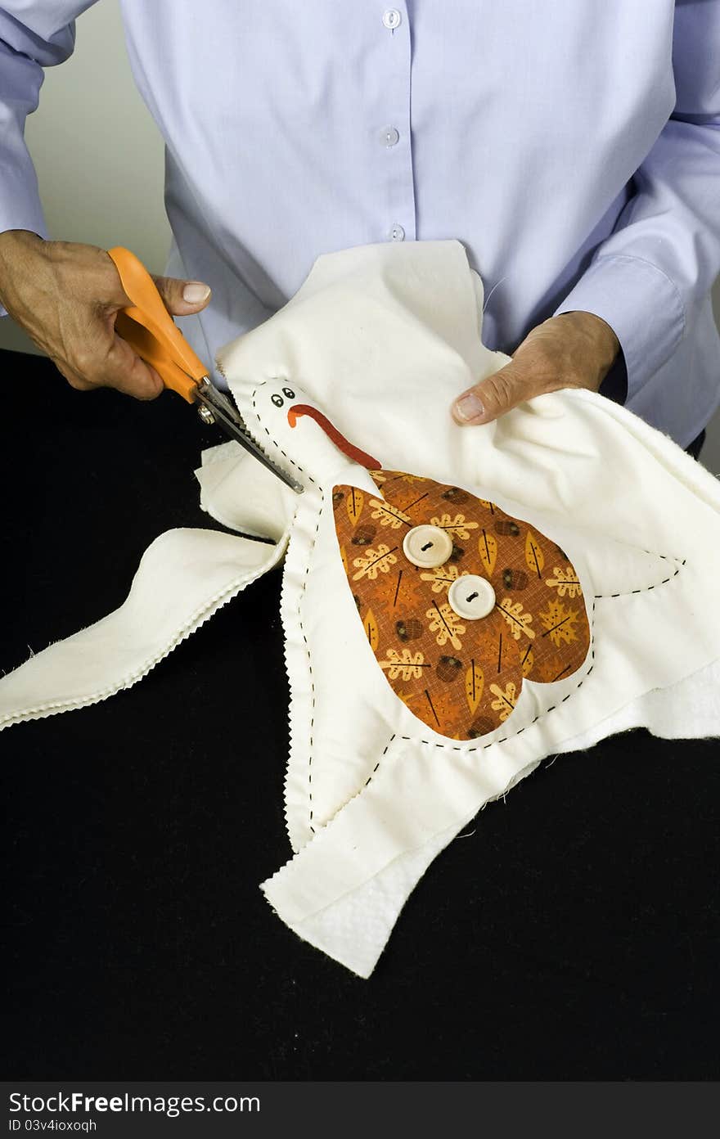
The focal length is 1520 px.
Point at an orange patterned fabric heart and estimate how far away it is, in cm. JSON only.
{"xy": [424, 610], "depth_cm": 89.0}
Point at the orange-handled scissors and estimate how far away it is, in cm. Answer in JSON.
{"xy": [177, 355], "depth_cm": 98.6}
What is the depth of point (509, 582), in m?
0.902
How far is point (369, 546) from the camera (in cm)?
91.6
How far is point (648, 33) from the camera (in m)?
0.977
